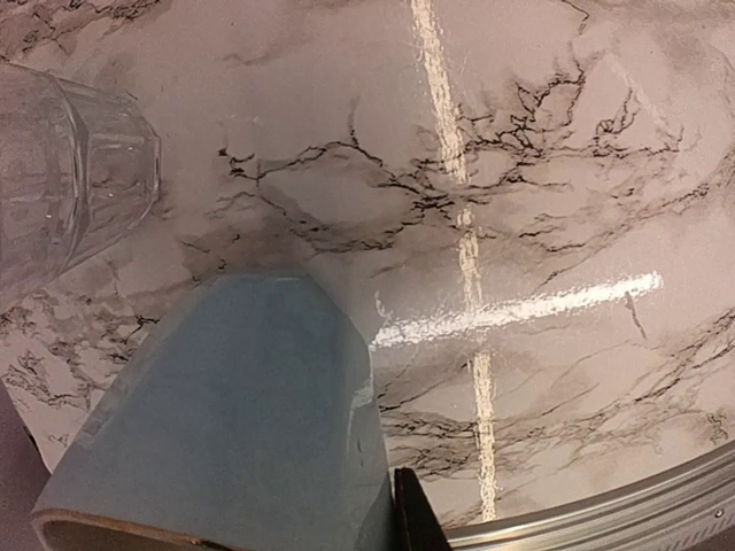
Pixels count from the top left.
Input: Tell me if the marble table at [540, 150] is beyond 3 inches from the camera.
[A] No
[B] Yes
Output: [B]
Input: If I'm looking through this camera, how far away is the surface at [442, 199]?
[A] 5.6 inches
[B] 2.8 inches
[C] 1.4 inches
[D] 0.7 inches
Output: [A]
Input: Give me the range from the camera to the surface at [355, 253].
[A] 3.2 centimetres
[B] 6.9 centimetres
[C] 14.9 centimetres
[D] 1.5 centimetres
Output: [C]
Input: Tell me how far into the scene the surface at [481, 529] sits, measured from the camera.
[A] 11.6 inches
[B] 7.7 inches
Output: [B]
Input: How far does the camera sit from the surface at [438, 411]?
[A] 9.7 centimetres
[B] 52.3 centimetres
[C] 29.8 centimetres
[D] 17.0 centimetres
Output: [D]
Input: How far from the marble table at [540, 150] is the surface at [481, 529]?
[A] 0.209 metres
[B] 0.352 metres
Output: [A]
